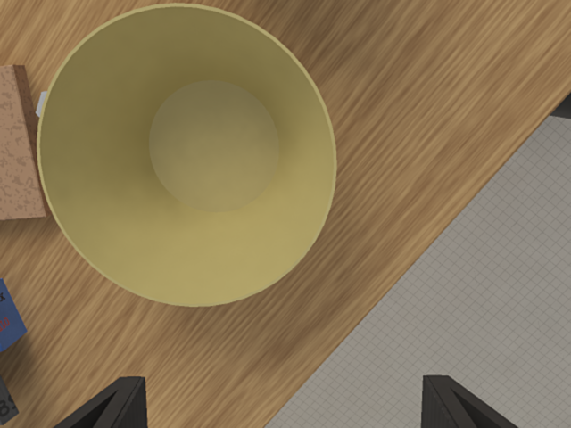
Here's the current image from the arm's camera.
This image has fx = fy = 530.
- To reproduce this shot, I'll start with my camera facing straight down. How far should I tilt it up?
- 15°.
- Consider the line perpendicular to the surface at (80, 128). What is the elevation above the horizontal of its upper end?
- 26°.
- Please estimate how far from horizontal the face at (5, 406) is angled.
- 68°.
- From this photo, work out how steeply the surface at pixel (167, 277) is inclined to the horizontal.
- 65°.
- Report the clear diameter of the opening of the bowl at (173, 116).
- 162 mm.
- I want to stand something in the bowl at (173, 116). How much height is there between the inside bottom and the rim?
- 74 mm.
